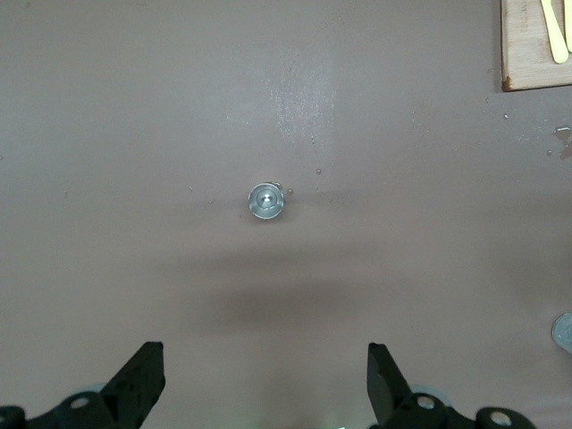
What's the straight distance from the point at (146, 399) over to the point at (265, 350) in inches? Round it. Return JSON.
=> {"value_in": 20}
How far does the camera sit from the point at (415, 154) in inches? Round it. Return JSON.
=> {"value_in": 23}
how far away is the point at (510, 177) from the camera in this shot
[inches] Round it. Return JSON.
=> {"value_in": 23}
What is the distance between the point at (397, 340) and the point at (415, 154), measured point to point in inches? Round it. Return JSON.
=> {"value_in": 13}
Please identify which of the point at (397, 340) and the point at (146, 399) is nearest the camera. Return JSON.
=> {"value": "point at (146, 399)"}
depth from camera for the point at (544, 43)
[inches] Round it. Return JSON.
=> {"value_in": 21}
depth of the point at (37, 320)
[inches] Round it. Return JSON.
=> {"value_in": 24}
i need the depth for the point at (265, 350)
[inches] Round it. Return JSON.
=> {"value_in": 25}
